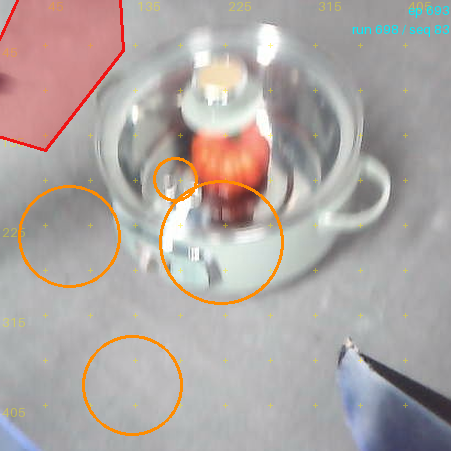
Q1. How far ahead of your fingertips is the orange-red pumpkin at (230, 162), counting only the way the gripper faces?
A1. 0.359 meters or so.

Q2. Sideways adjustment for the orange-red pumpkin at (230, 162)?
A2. Around 0.061 meters to the right.

